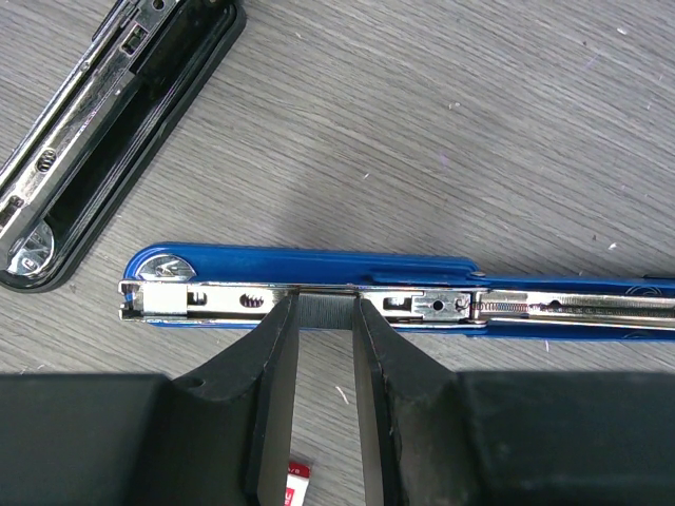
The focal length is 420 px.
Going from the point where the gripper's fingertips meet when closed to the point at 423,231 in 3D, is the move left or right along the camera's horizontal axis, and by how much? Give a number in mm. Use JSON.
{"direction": "right", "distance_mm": 42}

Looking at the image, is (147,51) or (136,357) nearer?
(147,51)

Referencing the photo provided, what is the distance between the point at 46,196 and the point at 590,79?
0.226 m

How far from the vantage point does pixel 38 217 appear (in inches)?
6.26

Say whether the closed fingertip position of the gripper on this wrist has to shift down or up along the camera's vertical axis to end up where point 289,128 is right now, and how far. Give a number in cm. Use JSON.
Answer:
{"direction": "up", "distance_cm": 7.4}

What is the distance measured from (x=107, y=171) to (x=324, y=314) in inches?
4.30

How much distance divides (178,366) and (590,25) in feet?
0.762

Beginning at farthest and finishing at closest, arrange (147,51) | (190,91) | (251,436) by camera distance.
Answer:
(190,91)
(147,51)
(251,436)

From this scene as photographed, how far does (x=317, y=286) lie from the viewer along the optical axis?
15.9cm

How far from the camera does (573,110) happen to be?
0.579ft

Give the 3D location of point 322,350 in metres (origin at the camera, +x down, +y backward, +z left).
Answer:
(0.042, -0.187, 0.004)

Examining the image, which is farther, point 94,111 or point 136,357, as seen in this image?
point 136,357

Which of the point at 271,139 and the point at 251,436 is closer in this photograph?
the point at 251,436

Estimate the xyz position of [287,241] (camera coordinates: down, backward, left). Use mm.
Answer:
(-7, -183, 20)

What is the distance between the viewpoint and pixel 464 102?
0.580 feet

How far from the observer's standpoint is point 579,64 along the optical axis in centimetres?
17.5

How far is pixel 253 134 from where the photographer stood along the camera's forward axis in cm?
17.9

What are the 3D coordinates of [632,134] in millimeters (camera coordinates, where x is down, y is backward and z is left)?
(-53, -177, -130)

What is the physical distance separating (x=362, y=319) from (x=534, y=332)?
0.295ft

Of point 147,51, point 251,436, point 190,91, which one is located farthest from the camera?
point 190,91

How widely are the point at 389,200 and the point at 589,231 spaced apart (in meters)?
0.089

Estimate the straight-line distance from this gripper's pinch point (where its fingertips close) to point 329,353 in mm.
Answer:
45

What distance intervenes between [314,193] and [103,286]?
104mm

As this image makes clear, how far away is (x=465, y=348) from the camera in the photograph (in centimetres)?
18.6

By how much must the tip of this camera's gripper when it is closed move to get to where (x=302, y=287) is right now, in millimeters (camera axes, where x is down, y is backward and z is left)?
(-7, -8, 9)

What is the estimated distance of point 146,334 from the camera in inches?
7.36

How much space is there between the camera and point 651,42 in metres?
0.173
